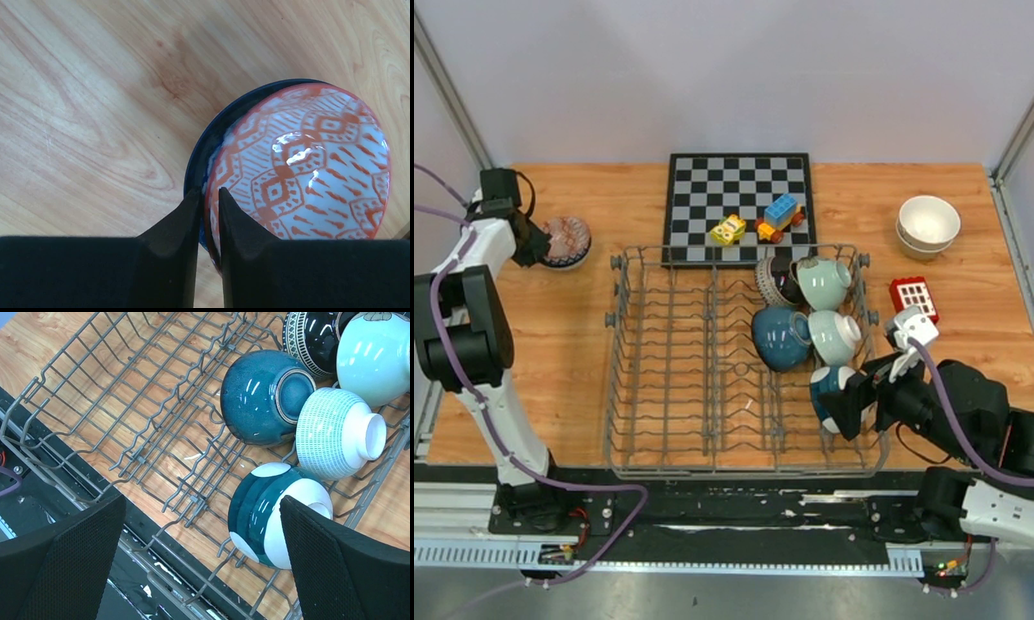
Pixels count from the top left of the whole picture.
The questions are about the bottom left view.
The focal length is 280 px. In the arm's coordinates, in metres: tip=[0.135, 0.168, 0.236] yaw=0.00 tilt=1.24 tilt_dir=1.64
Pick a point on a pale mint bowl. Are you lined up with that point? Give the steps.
Pale mint bowl: at (379, 357)
Going straight down, the gripper lands at: (234, 532)
Gap right in the image ≈ 0.166 m
Gap up in the image ≈ 0.181 m
Image right, in the arm's axes = (cos(yaw), sin(yaw)) = (cos(0.00), sin(0.00)) = (1.000, 0.000)
Image up, in the arm's axes = (-sin(yaw), cos(yaw)) = (0.000, 1.000)
Move = gap right × image right + gap up × image up = 0.166 × (1.000, 0.000) + 0.181 × (0.000, 1.000) = (0.166, 0.181) m
Goal = tip + move = (0.135, 0.168) + (0.166, 0.181) = (0.301, 0.349) m
Length of the move = √(0.166² + 0.181²) = 0.246 m
Lined up (within 0.02 m)? 0.246 ≥ 0.02, so no
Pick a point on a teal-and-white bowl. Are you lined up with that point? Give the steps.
Teal-and-white bowl: at (266, 511)
Going straight down, the gripper lands at: (234, 532)
Gap right in the image ≈ 0.033 m
Gap up in the image ≈ 0.015 m
Image right, in the arm's axes = (cos(yaw), sin(yaw)) = (cos(0.00), sin(0.00)) = (1.000, 0.000)
Image up, in the arm's axes = (-sin(yaw), cos(yaw)) = (0.000, 1.000)
Move = gap right × image right + gap up × image up = 0.033 × (1.000, 0.000) + 0.015 × (0.000, 1.000) = (0.033, 0.015) m
Goal = tip + move = (0.135, 0.168) + (0.033, 0.015) = (0.168, 0.183) m
Length of the move = √(0.033² + 0.015²) = 0.036 m
Lined up (within 0.02 m)? 0.036 ≥ 0.02, so no
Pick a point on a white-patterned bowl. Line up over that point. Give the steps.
White-patterned bowl: at (334, 433)
Going straight down, the gripper lands at: (234, 532)
Gap right in the image ≈ 0.107 m
Gap up in the image ≈ 0.094 m
Image right, in the arm's axes = (cos(yaw), sin(yaw)) = (cos(0.00), sin(0.00)) = (1.000, 0.000)
Image up, in the arm's axes = (-sin(yaw), cos(yaw)) = (0.000, 1.000)
Move = gap right × image right + gap up × image up = 0.107 × (1.000, 0.000) + 0.094 × (0.000, 1.000) = (0.107, 0.094) m
Goal = tip + move = (0.135, 0.168) + (0.107, 0.094) = (0.242, 0.262) m
Length of the move = √(0.107² + 0.094²) = 0.142 m
Lined up before moving (within 0.02 m)? 0.142 ≥ 0.02, so no
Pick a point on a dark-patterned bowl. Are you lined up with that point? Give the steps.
Dark-patterned bowl: at (311, 334)
Going straight down, the gripper lands at: (234, 532)
Gap right in the image ≈ 0.101 m
Gap up in the image ≈ 0.231 m
Image right, in the arm's axes = (cos(yaw), sin(yaw)) = (cos(0.00), sin(0.00)) = (1.000, 0.000)
Image up, in the arm's axes = (-sin(yaw), cos(yaw)) = (0.000, 1.000)
Move = gap right × image right + gap up × image up = 0.101 × (1.000, 0.000) + 0.231 × (0.000, 1.000) = (0.101, 0.231) m
Goal = tip + move = (0.135, 0.168) + (0.101, 0.231) = (0.236, 0.399) m
Length of the move = √(0.101² + 0.231²) = 0.252 m
Lined up (within 0.02 m)? 0.252 ≥ 0.02, so no
